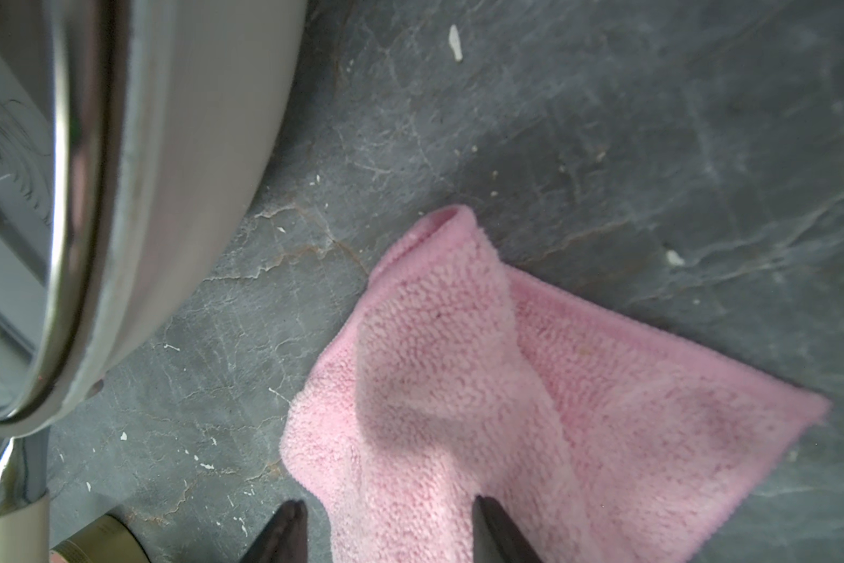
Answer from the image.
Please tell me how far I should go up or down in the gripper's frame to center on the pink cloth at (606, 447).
Up: 0.6 centimeters.
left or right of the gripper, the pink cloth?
Right.
